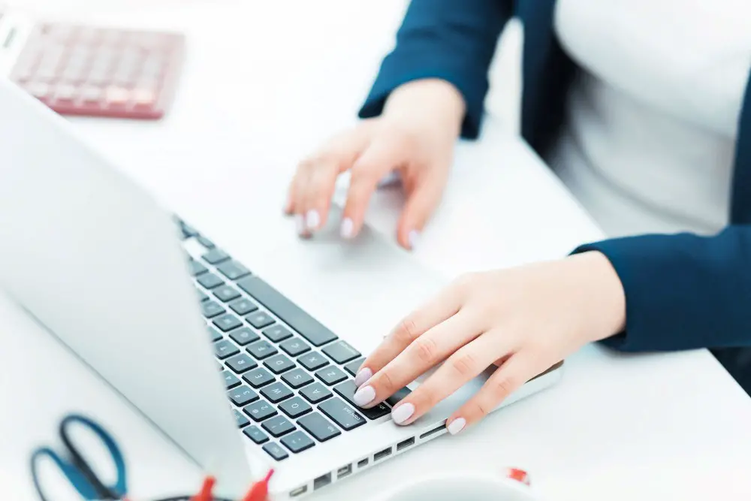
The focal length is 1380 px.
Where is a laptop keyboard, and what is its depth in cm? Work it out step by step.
Pixel: (276, 357)
Edges: (177, 222), (335, 436)
Size in pixels = sqrt((335 - 177)**2 + (436 - 222)**2) = 266 px
Actual size ~ 18.8 cm
Distance from the camera = focal length * actual size / size in pixels = 1380 * 18.8 / 266 = 97.5 cm
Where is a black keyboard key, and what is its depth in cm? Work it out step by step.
Pixel: (287, 311)
Edges: (242, 279), (329, 342)
Size in pixels = sqrt((329 - 242)**2 + (342 - 279)**2) = 107 px
Actual size ~ 8.0 cm
Distance from the camera = focal length * actual size / size in pixels = 1380 * 8.0 / 107 = 103.2 cm
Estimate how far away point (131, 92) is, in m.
1.296
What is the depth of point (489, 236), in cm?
115.9
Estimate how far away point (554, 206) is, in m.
1.203
